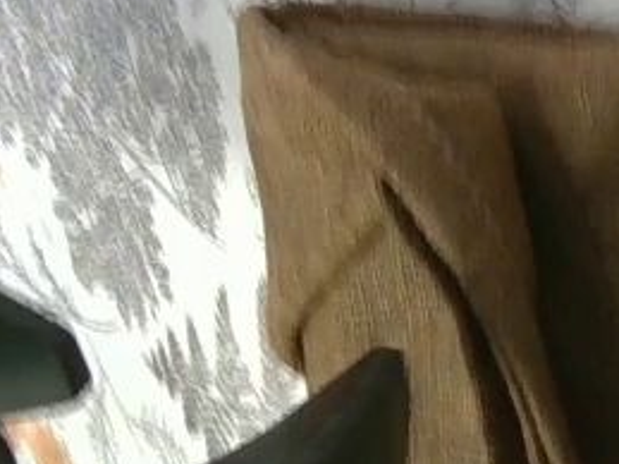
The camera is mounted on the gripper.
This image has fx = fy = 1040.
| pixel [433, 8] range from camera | 7 in |
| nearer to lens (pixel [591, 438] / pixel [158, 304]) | pixel [591, 438] |
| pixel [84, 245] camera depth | 12 in |
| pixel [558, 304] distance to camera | 6 in |
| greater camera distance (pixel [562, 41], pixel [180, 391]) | pixel [180, 391] |
